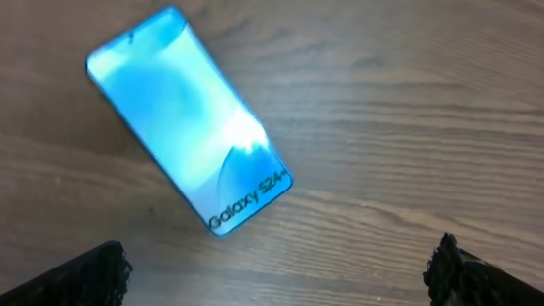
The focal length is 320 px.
Looking at the surface at 291,97 and the surface at 501,130, what sits nearer the lens is the surface at 291,97.
In the real scene, the surface at 291,97 and the surface at 202,81 are separated by 6.8 centimeters, point to point.
Between the surface at 454,6 and the surface at 202,81, the nearer to the camera turns out to be the surface at 202,81.
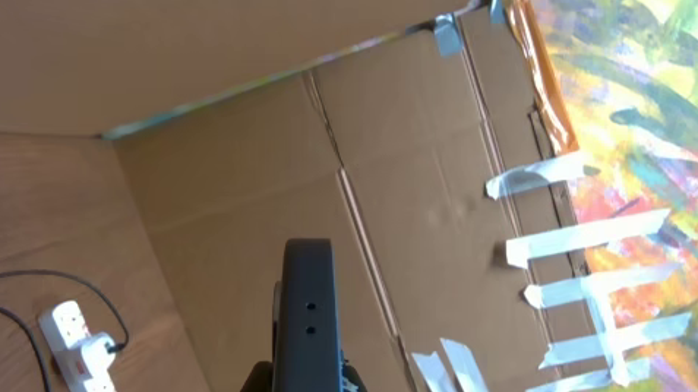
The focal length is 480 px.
Looking at the surface at 389,391 and the surface at 82,266, what sits nearer the lens is the surface at 82,266.
In the real scene, the surface at 357,271 and the surface at 82,266 are separated by 52.4 centimeters, point to point.
Between the surface at 188,21 and the surface at 357,271, the nearer to the camera turns out to be the surface at 188,21.
